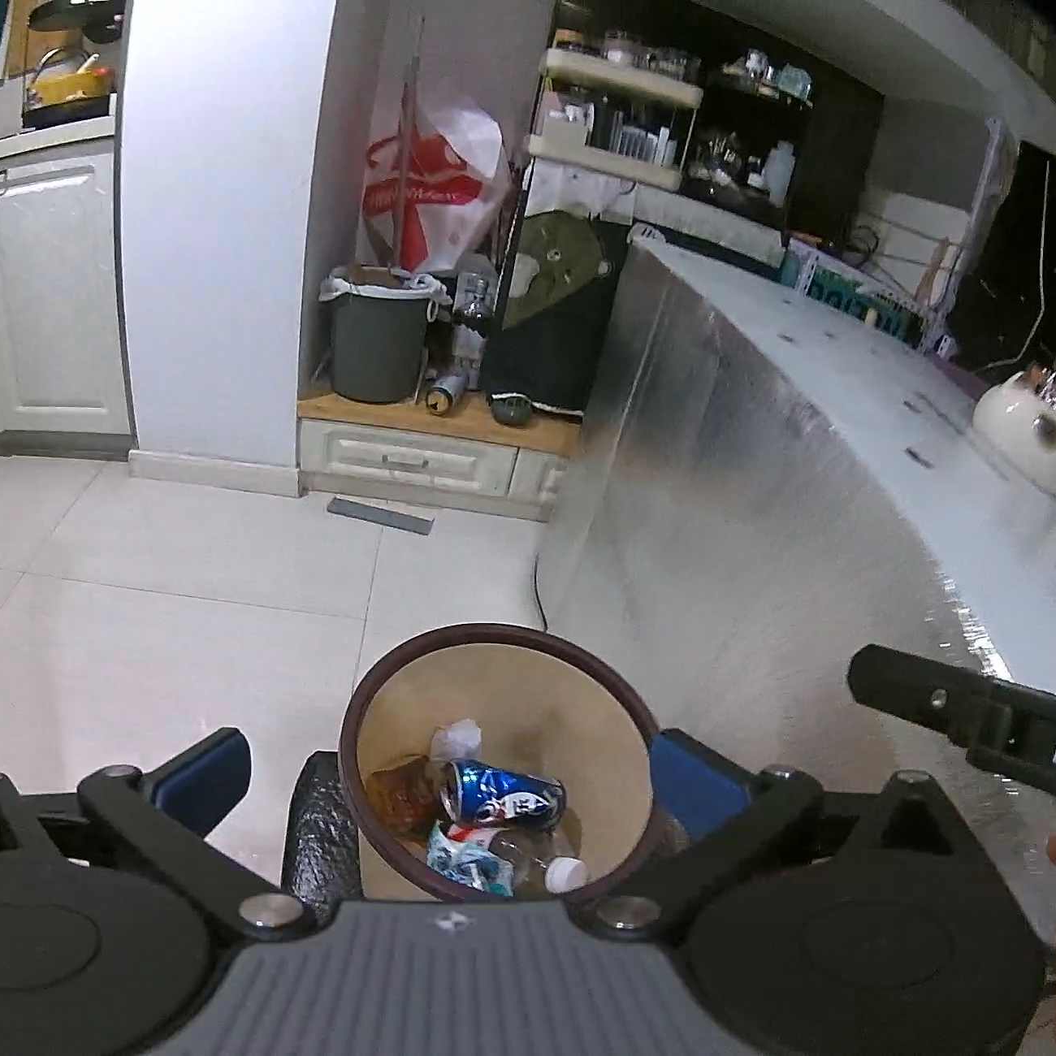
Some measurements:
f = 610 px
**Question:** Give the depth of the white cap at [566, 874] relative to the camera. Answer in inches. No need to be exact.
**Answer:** 17 in

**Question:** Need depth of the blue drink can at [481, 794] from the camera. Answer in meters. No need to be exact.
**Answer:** 0.49 m

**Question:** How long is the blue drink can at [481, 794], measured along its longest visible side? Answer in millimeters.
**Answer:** 109 mm

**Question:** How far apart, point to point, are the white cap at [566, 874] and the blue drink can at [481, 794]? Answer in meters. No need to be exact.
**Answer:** 0.10 m

